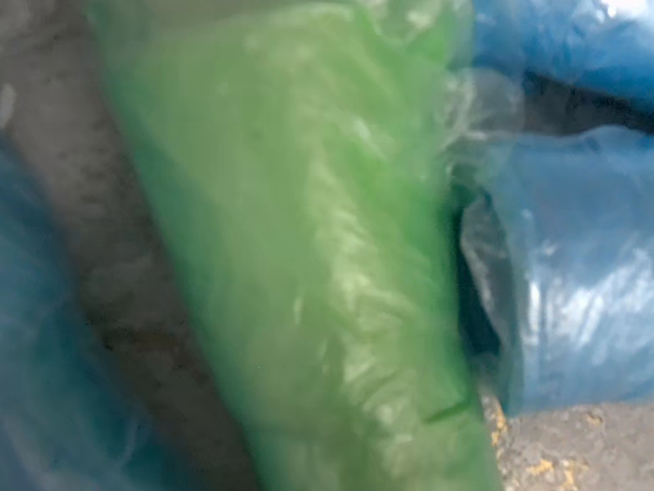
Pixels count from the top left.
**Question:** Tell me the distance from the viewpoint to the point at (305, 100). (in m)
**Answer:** 0.067 m from the camera.

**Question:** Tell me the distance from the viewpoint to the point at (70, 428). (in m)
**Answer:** 0.073 m from the camera.

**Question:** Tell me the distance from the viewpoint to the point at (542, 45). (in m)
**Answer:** 0.075 m from the camera.

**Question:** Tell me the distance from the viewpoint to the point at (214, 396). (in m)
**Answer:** 0.099 m from the camera.

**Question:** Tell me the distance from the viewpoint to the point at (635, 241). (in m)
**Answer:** 0.066 m from the camera.

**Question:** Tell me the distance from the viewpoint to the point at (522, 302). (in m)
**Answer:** 0.066 m from the camera.

